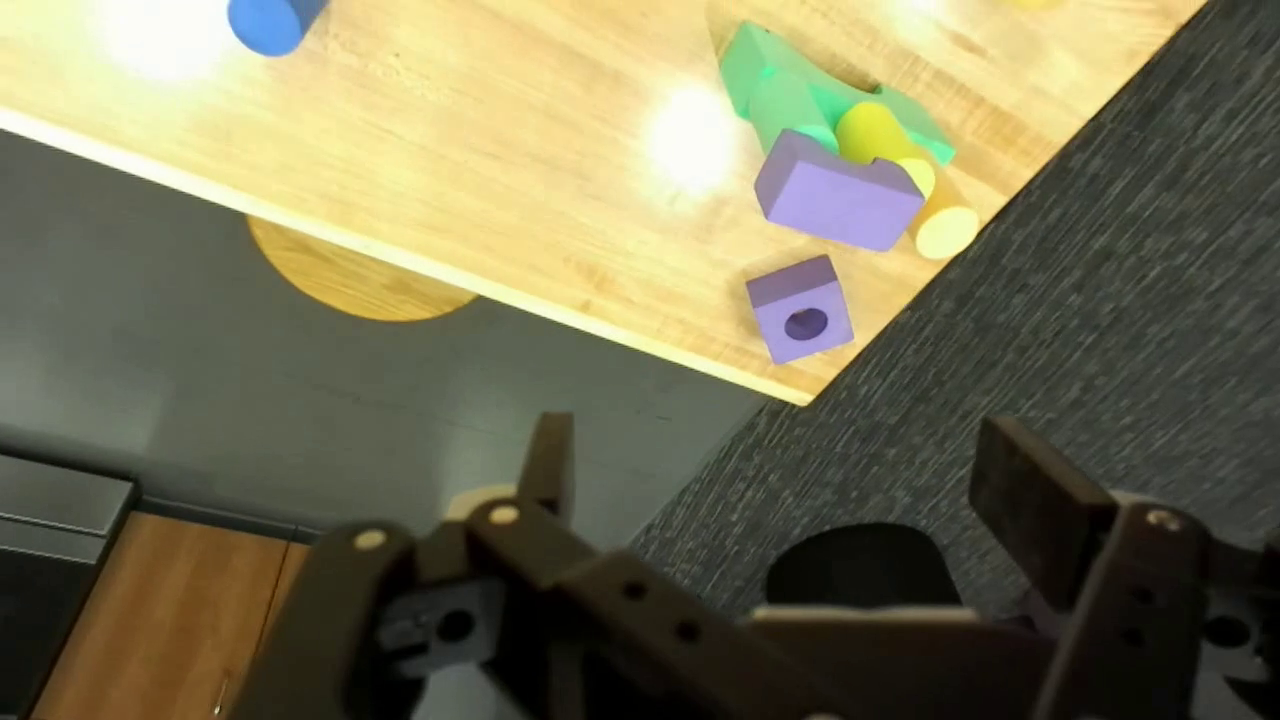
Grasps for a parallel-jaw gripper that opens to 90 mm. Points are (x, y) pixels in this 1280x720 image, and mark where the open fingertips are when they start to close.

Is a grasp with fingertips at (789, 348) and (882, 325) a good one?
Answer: No

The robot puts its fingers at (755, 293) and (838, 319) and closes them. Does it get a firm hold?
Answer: No

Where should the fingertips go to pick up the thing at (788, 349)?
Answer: [[750, 322], [847, 291]]

